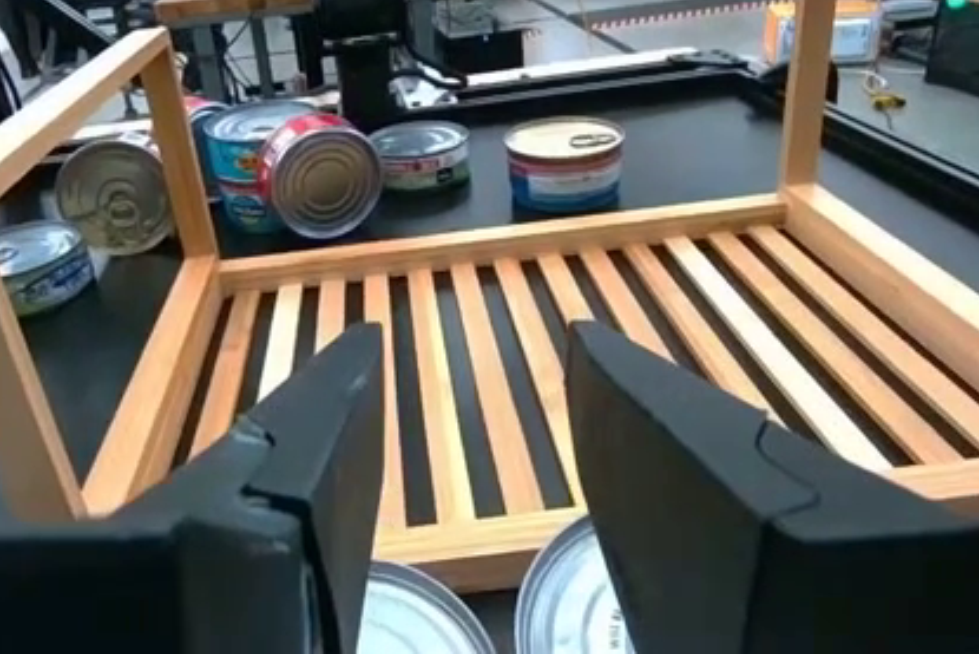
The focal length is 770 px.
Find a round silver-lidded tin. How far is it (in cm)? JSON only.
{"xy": [423, 147], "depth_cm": 60.8}
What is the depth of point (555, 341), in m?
0.408
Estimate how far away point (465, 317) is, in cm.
43.4
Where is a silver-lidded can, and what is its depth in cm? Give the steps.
Position in the image: (112, 182)
Edges: (99, 143), (128, 254)
Size in pixels = √((128 - 99)² + (254 - 143)²) = 115 px
True size ≈ 8.5 cm
Depth = focal length · true size / size in pixels = 770 · 8.5 / 115 = 56.9 cm
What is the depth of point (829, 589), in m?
0.050
